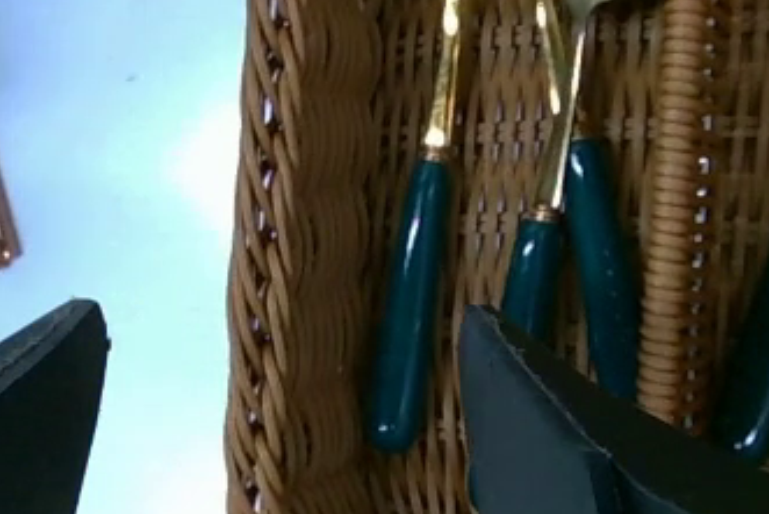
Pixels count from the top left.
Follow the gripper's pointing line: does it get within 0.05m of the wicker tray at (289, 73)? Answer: yes
